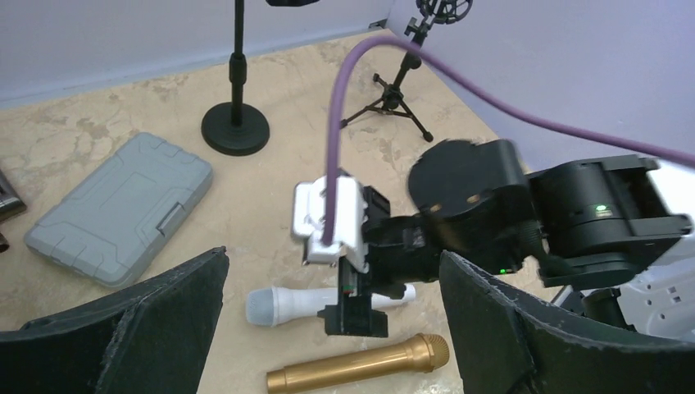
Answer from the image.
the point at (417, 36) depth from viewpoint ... 572 millimetres
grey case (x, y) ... (124, 206)
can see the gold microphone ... true
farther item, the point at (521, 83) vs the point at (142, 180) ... the point at (521, 83)
